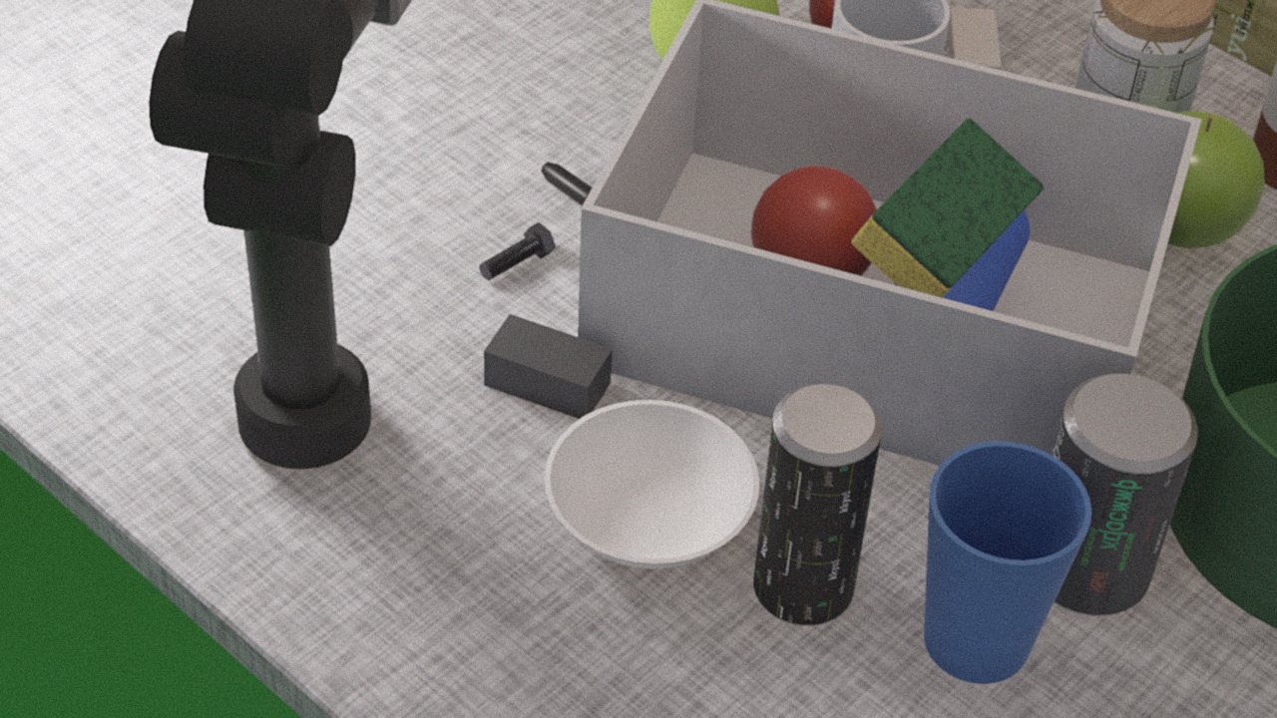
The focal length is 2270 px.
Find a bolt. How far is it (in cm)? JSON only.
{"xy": [520, 251], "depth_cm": 133.9}
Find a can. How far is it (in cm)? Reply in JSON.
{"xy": [815, 503], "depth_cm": 109.7}
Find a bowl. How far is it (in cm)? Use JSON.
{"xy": [651, 483], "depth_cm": 123.0}
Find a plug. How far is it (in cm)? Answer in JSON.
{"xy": [566, 181], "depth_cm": 138.6}
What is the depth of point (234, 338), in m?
1.299
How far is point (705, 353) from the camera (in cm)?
125.4
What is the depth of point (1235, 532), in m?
1.164
